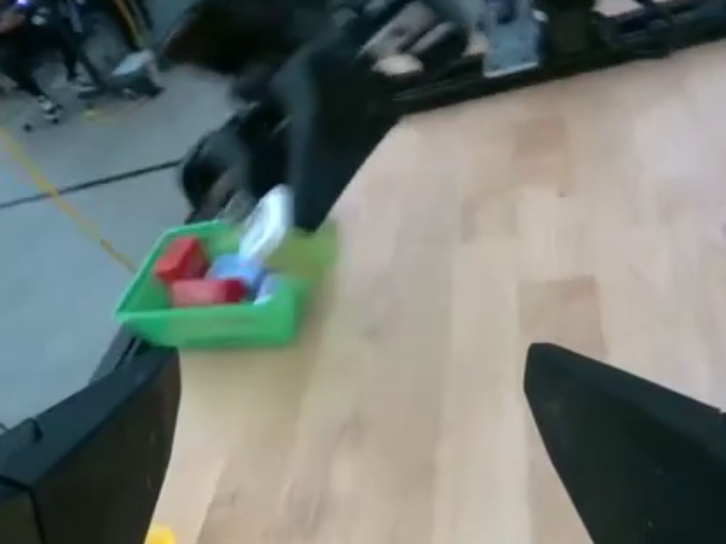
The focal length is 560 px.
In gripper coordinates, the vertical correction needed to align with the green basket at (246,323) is 12.9 centimetres down.
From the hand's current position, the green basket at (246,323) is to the left.
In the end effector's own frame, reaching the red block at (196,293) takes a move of 9.5 centimetres left, 12.2 centimetres down and 32.4 centimetres forward.
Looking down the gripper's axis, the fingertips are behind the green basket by 28.5 centimetres.
